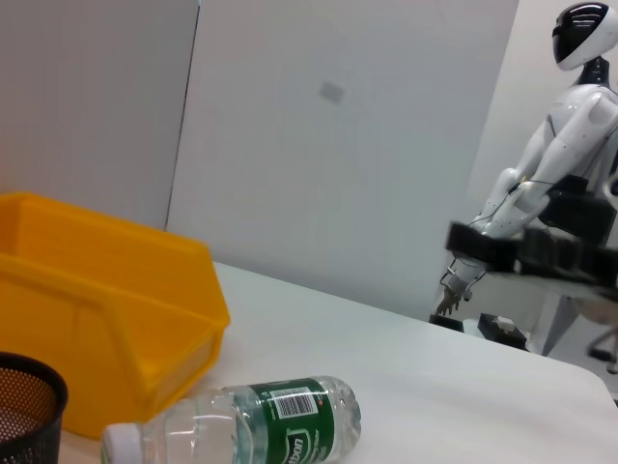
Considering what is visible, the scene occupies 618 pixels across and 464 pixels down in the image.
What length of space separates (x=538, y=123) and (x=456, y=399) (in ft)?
7.664

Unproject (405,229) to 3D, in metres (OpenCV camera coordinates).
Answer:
(0.143, -0.007, 0.824)

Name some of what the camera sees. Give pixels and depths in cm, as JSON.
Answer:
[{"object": "yellow bin", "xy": [106, 308], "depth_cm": 37.4}, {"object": "bottle", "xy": [254, 423], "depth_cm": 38.8}]

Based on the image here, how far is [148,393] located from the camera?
0.383m

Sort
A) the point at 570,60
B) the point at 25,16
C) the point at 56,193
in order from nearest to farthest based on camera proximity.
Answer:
1. the point at 25,16
2. the point at 56,193
3. the point at 570,60

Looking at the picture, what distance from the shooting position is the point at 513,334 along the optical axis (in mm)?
2229

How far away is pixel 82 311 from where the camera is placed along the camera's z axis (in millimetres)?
380

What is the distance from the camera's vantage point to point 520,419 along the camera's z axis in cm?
57.9

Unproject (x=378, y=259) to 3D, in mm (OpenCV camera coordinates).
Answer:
(108, 36, 841)

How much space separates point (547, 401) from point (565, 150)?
1.453 metres

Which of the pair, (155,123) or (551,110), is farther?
(551,110)

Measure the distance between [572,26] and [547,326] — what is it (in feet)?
3.420

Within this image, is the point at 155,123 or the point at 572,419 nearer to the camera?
the point at 572,419

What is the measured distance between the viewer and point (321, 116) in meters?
0.816

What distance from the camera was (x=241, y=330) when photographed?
0.641 m

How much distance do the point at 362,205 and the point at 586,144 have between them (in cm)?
133.8

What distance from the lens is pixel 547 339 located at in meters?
2.124

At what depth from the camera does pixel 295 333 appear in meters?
0.659
